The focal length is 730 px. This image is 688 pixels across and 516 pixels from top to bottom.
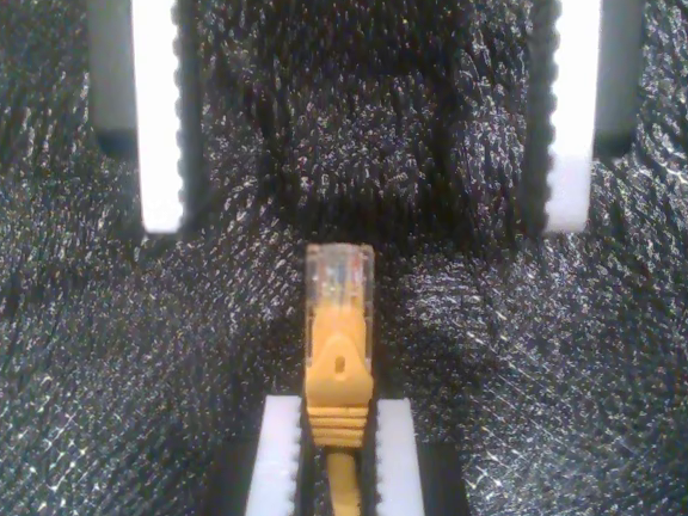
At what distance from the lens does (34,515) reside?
1.324 ft

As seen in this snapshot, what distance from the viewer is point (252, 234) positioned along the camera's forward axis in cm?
41.3

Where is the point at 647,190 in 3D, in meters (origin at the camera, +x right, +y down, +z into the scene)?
(0.165, -0.037, 0.398)

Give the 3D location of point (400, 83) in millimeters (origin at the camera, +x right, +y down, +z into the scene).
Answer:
(32, -100, 416)

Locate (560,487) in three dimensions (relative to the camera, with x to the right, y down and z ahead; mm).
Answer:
(113, 120, 384)

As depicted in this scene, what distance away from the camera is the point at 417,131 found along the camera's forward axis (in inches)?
16.23

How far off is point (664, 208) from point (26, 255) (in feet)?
1.180

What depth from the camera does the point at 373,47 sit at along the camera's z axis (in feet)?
1.378

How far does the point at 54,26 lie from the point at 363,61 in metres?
0.187

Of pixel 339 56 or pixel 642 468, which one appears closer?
pixel 642 468

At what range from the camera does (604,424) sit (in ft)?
1.268

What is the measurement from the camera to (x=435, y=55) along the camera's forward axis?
41.6 cm

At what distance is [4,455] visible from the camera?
0.410 m

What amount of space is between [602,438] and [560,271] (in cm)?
9.0

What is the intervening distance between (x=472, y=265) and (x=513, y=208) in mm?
39

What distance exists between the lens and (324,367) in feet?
0.402

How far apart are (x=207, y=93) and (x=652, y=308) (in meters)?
0.276

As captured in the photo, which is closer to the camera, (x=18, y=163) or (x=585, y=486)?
(x=585, y=486)

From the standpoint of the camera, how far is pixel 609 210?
1.308 ft

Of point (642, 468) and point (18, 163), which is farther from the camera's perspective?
point (18, 163)

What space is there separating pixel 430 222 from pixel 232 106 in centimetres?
13.3
